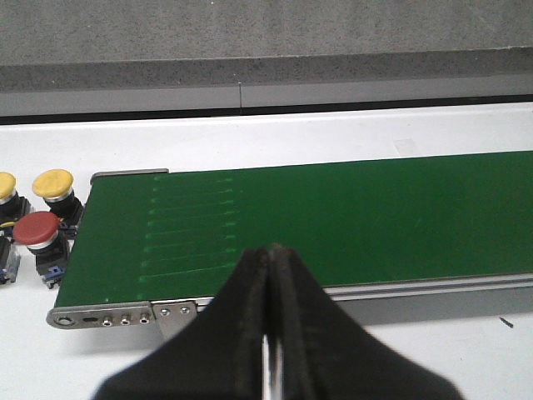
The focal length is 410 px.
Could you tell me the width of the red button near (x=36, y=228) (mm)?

~37 mm

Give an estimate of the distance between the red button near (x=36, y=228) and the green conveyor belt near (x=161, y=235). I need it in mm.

~111 mm

